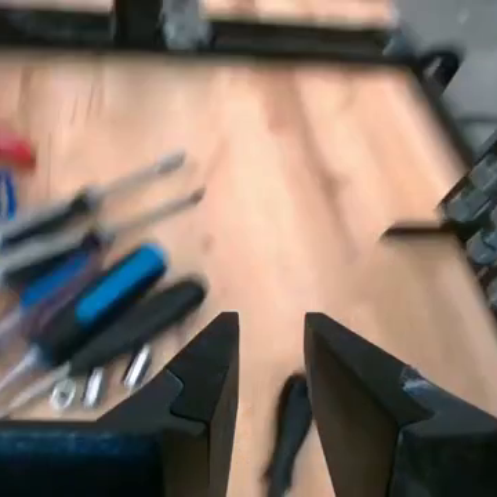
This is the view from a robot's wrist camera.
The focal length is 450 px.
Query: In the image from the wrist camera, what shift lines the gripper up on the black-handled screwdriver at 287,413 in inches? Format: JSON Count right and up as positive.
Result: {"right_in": 1.2, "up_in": -6.4}
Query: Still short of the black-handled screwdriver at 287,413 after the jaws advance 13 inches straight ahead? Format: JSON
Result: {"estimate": false}
